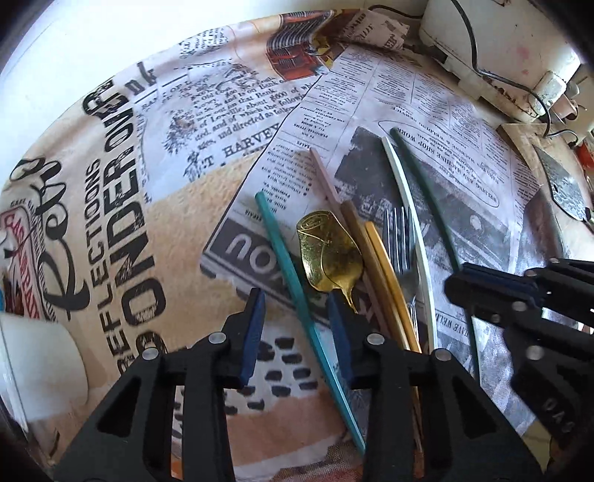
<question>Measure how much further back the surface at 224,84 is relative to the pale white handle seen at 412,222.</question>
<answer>1.8 in.</answer>
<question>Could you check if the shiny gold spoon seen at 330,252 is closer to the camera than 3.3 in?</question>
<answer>No.</answer>
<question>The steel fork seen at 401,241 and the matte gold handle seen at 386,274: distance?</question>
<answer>1.1 in.</answer>
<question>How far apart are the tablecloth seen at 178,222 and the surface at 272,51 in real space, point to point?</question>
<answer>8.9 in.</answer>
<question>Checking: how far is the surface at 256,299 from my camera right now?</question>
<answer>4.2 in.</answer>
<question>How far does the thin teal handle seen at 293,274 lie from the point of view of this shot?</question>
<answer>5.0 in.</answer>
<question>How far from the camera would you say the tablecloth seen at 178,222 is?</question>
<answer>5.5 in.</answer>
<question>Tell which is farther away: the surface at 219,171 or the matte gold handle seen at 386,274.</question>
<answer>The surface at 219,171.</answer>
